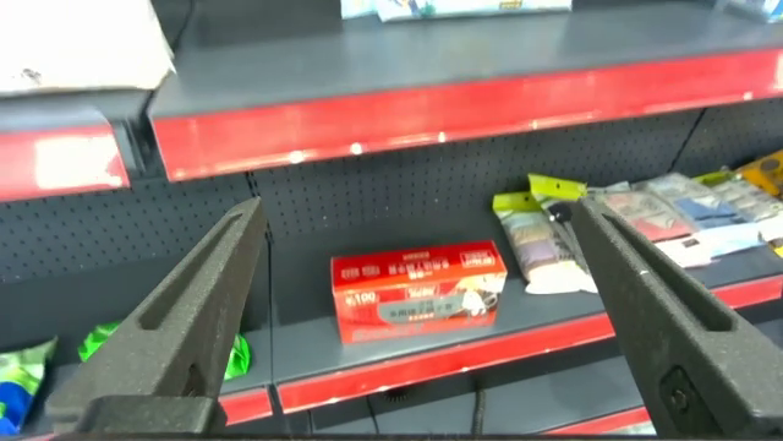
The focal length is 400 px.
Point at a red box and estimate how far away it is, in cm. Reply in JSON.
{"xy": [420, 292], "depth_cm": 55.0}
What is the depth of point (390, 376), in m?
0.613
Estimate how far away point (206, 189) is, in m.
0.689
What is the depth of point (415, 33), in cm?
38.6
